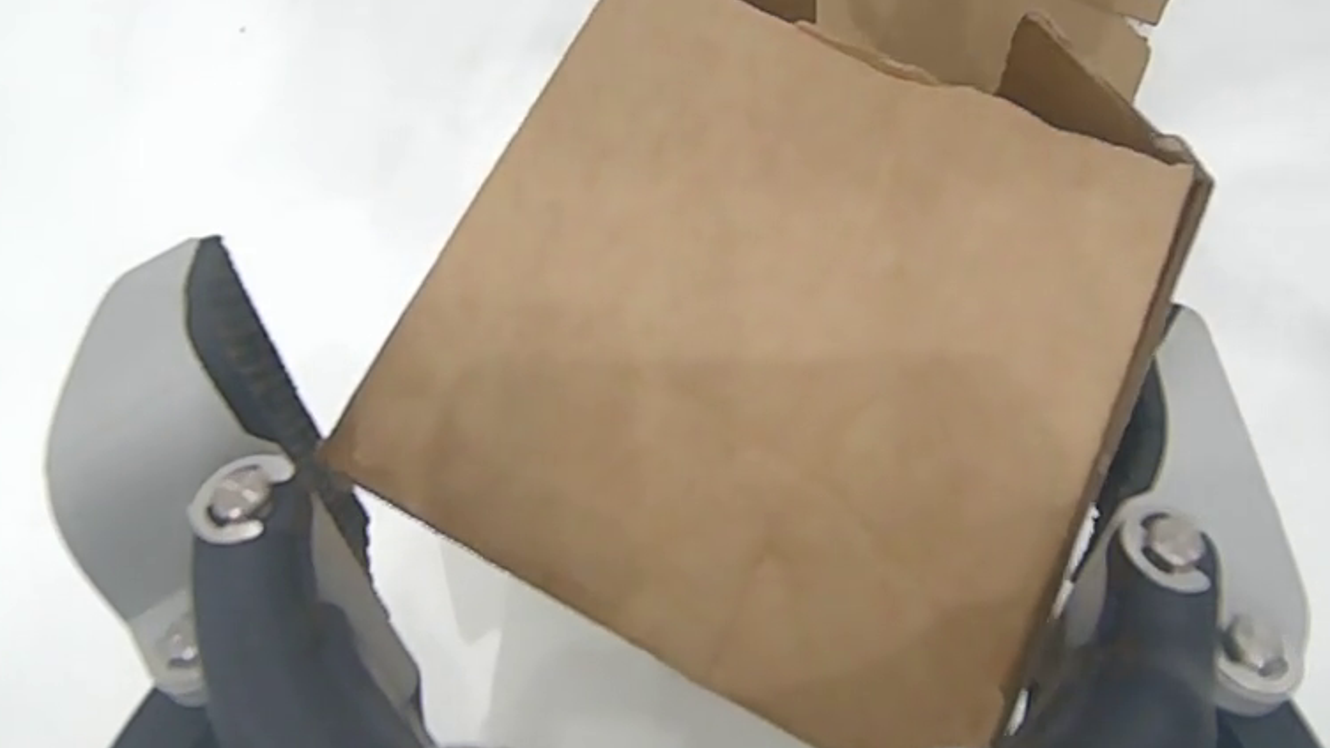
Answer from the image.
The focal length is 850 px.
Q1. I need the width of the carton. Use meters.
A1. 0.080 m

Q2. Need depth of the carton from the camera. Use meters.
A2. 0.096 m

